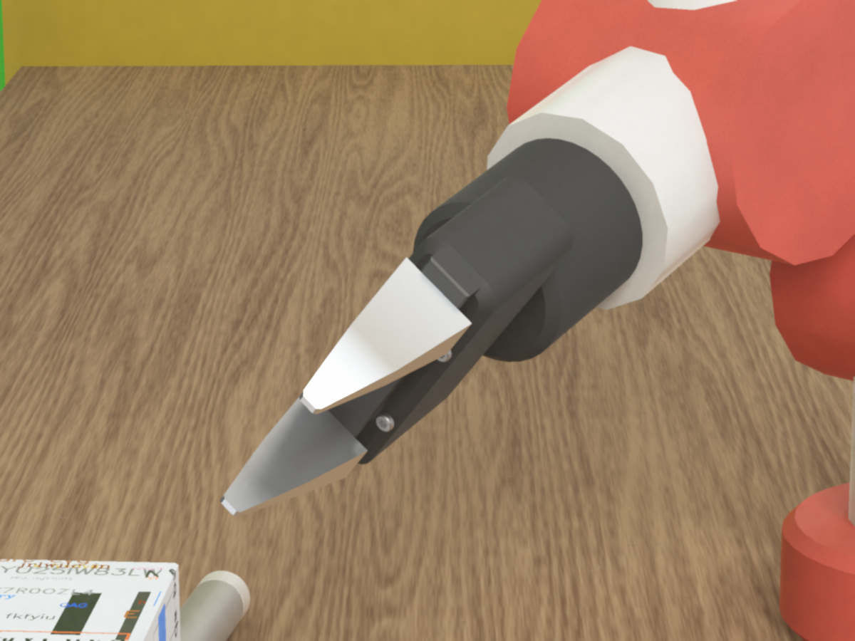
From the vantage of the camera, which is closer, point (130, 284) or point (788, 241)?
point (788, 241)

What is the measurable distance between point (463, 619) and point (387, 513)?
0.110m

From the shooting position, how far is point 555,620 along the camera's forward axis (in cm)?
92.2

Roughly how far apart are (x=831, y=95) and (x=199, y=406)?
1.385ft

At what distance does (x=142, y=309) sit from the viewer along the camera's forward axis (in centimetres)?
131.4

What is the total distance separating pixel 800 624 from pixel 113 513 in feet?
0.875

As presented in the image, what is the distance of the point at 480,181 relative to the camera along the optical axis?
0.759 metres

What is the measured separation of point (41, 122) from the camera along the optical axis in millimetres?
1761

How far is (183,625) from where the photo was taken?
86.9cm

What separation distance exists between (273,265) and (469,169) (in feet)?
0.825

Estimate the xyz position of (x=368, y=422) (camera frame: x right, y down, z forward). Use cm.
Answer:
(-1.5, 2.6, 73.6)

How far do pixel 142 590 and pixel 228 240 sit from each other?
738 mm

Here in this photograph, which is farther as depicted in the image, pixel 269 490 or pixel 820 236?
pixel 820 236

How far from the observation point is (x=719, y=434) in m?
1.120

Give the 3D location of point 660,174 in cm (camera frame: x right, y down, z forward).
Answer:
(6.3, -3.9, 76.8)

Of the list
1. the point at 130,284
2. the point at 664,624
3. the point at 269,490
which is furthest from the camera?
the point at 130,284

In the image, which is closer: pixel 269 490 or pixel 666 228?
pixel 269 490

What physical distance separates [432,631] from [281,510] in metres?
0.134

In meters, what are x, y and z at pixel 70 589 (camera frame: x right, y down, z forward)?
(-0.090, 0.068, 0.720)

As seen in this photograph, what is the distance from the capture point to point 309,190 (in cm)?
156.5

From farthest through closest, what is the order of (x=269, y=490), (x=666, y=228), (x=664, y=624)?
(x=664, y=624) > (x=666, y=228) > (x=269, y=490)

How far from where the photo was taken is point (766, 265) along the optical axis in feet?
4.570

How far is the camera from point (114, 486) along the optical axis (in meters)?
1.060
